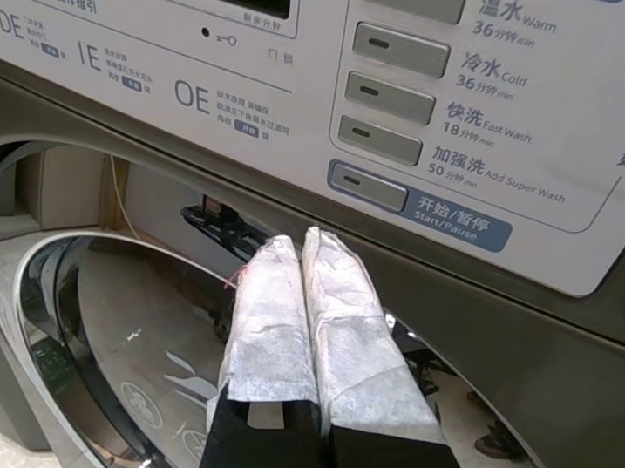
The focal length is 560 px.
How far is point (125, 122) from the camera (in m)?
0.255
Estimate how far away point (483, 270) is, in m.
0.203
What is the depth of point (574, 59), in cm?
14.5
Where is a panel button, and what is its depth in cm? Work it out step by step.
Position in the image: (404, 50)
Endpoints: (355, 37), (446, 62)
Apparent span = sqrt((446 - 355)^2 + (62 - 37)^2) = 94 px
Real span ≈ 2.8 cm
Distance = focal length * real span / apparent span = 560 * 2.8 / 94 = 16.7 cm
